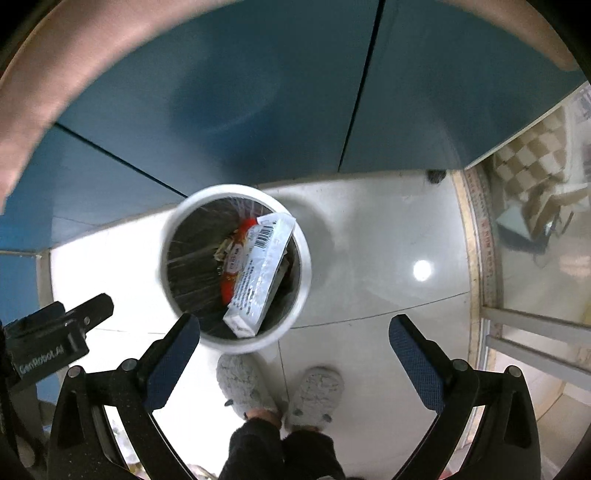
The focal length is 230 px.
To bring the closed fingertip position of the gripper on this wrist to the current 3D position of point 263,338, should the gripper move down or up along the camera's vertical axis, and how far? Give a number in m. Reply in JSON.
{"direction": "down", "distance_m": 0.089}

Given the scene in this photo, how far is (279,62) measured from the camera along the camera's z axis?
0.155 metres

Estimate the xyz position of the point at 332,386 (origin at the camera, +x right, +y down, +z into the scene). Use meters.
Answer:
(0.099, 0.352, 0.511)

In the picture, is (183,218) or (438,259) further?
(438,259)

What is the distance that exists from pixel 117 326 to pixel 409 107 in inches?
38.51

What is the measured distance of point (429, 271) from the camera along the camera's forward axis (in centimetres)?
55.1

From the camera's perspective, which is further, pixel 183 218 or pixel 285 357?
pixel 285 357

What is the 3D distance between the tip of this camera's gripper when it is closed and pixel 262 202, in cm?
21.1

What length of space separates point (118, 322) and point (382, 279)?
0.869m

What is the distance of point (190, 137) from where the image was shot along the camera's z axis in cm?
25.8

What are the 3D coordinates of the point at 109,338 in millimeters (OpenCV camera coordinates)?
(-690, 327, 597)

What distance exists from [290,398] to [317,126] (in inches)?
25.87

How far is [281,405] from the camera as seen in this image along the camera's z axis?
55.3 centimetres

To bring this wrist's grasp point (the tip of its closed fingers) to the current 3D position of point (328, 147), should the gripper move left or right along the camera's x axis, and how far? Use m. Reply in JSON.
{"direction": "right", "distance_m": 0.058}

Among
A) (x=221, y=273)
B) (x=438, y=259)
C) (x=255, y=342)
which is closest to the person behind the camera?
(x=255, y=342)

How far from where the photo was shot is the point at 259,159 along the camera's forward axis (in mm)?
380

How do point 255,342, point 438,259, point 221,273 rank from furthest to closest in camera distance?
point 438,259 → point 221,273 → point 255,342

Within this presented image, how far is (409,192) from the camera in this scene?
0.562m

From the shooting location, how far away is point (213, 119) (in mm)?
232

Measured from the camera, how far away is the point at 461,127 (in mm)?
265

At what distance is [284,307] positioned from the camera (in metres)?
0.337

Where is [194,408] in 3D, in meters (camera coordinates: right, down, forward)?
(-0.327, 0.521, 0.566)

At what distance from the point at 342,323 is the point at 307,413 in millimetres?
262

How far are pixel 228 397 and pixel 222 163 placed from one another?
0.559m

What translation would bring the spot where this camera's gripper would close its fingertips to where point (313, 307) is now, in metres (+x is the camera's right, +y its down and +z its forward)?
(0.047, 0.107, 0.435)

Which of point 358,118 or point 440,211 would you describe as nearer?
point 358,118

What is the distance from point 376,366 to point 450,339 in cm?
25.4
